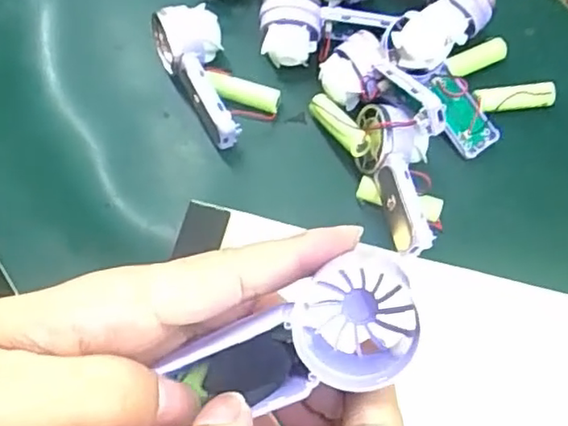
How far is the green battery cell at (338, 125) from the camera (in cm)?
38.0
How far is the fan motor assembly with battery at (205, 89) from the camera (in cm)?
39.1
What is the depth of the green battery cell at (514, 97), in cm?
39.7
